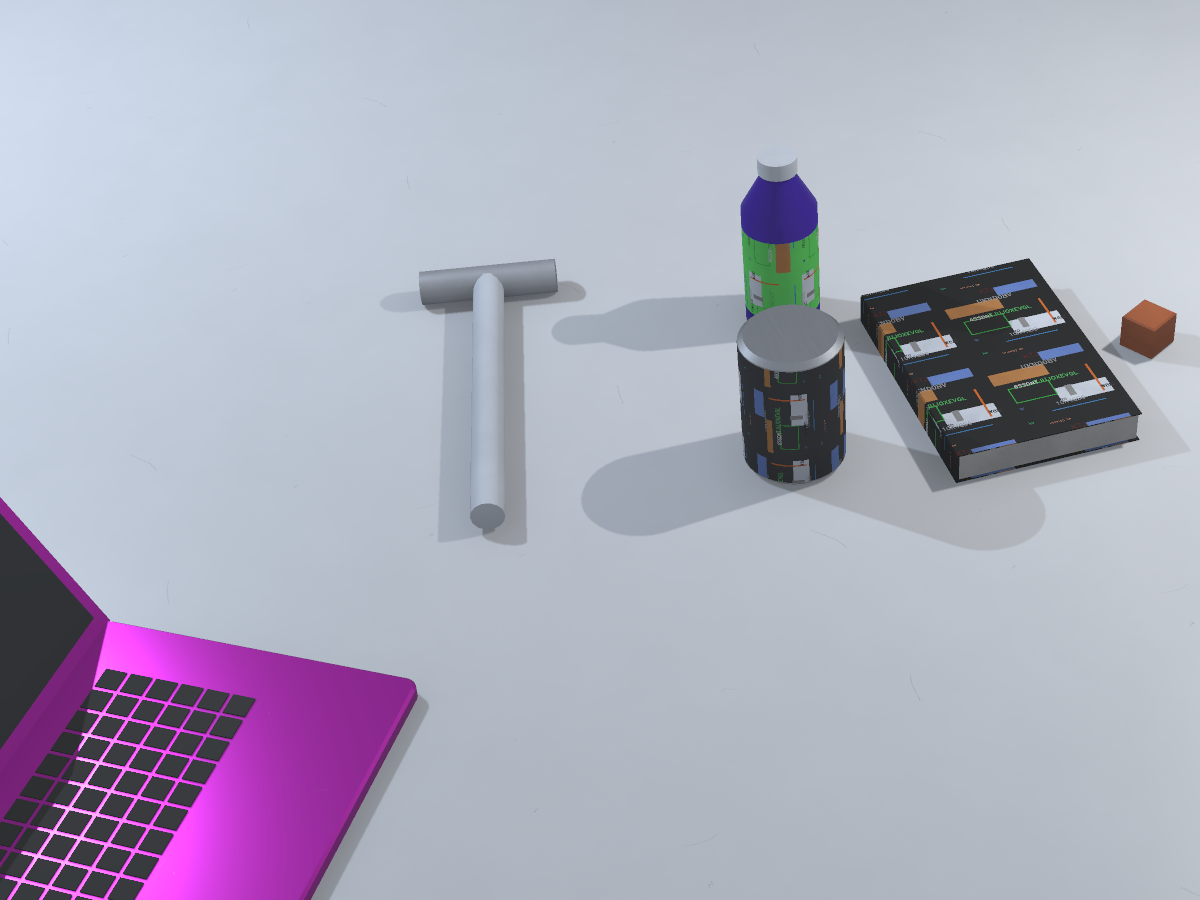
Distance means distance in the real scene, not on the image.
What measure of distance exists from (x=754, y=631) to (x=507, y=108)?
715 millimetres

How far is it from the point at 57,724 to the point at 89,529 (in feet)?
0.67

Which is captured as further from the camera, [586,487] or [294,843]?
[586,487]

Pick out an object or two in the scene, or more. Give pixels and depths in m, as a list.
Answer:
- book [998,370]: 1.490 m
- can [792,393]: 1.393 m

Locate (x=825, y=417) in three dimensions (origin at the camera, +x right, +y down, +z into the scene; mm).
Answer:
(156, -23, 1416)

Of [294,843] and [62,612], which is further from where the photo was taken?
[62,612]

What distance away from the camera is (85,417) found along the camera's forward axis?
158.6 cm

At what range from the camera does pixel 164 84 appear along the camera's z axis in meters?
1.98

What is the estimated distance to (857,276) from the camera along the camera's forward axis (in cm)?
163.5

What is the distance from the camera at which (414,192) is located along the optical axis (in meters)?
1.79

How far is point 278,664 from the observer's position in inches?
52.97

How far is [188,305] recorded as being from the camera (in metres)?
1.69

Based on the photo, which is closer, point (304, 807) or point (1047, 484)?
point (304, 807)

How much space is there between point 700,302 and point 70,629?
56.0 centimetres

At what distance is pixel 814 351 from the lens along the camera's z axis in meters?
1.39

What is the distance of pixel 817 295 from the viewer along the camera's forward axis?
1579 mm

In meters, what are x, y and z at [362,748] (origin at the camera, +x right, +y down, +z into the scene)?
(-0.149, 0.188, 1.282)

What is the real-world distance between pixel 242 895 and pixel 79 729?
187 millimetres
